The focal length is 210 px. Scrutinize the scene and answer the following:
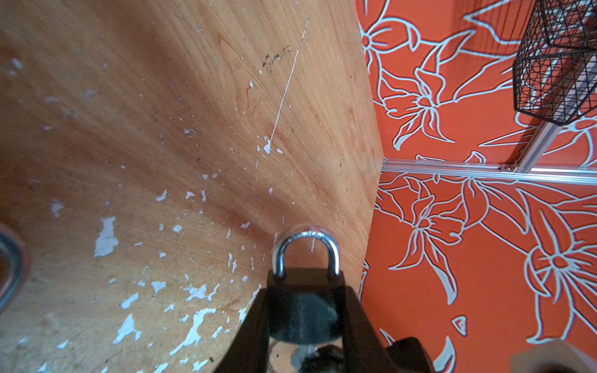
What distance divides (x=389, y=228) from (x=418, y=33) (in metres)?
0.538

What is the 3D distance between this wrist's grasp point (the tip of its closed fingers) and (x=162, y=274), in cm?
10.3

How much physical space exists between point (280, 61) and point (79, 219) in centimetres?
20.3

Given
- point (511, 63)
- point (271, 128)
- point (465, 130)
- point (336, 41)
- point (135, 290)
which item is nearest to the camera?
point (135, 290)

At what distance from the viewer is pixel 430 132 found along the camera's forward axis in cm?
64.6

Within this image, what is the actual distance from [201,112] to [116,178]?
0.066m

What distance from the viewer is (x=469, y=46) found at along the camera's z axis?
428mm

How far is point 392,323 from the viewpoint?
606mm

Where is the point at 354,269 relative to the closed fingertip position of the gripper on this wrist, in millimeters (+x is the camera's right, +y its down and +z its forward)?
(134, 170, 453)

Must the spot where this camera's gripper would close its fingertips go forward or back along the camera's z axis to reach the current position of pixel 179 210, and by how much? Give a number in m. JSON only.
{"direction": "forward", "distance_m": 0.051}

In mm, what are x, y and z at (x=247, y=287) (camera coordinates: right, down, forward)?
(-56, 101, 209)

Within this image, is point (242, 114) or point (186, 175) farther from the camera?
point (242, 114)

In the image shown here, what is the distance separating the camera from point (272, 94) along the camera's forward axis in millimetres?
219

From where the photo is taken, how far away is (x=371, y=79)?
557 millimetres

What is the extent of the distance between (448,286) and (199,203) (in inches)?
27.71

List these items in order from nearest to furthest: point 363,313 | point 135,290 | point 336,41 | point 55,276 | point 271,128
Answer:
point 363,313 < point 55,276 < point 135,290 < point 271,128 < point 336,41

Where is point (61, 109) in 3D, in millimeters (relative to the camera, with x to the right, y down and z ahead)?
(-111, -30, 96)

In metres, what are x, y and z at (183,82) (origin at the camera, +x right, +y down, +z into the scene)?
(-0.081, -0.061, 0.141)

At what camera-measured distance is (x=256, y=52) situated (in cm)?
19.5

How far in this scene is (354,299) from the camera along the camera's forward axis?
81mm

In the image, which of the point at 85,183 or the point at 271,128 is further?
the point at 271,128

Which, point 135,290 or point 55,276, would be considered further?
point 135,290

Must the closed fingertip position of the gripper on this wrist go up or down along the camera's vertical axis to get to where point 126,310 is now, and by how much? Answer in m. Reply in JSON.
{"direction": "down", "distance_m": 0.021}

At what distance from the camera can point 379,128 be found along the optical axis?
2.278 feet

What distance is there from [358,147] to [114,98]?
0.455 m

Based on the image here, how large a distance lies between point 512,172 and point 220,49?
0.841m

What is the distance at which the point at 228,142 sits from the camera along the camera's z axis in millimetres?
176
